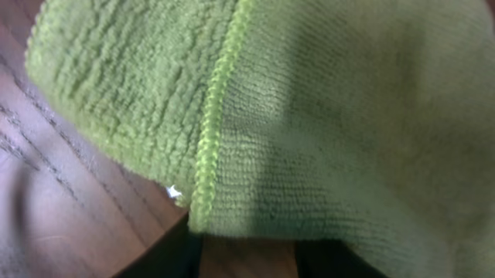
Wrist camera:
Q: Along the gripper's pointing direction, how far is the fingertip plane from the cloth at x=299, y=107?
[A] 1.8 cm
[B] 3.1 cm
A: A
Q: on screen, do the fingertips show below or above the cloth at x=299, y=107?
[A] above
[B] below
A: B
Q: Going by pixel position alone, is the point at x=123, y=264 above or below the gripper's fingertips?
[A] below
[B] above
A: A
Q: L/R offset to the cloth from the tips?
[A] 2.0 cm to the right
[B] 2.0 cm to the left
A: A
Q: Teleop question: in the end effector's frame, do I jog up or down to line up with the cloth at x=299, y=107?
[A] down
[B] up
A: B
